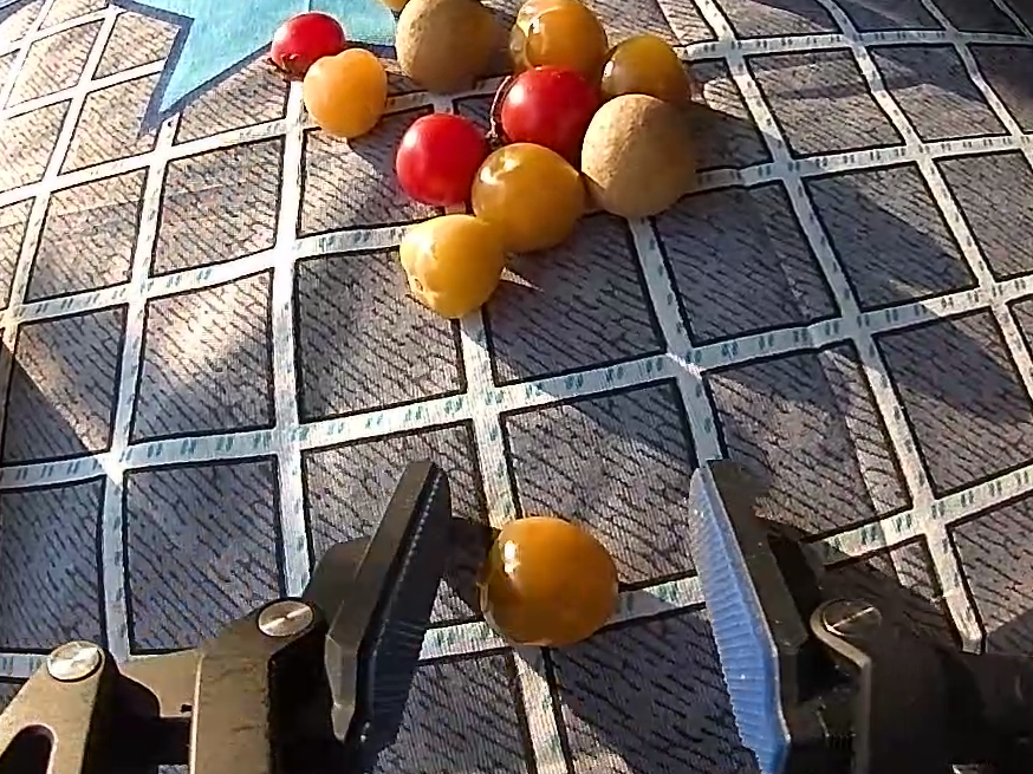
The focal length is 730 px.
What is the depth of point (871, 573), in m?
0.118
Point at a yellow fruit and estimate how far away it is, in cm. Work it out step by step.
Pixel: (525, 192)
Endpoints: (490, 156), (566, 235)
Size in pixels = sqrt((566 - 490)^2 + (235 - 156)^2) = 110 px
True size ≈ 2.2 cm
Depth = focal length * true size / size in pixels = 730 * 2.2 / 110 = 14.6 cm
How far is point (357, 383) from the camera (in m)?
0.139
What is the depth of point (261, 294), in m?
0.148
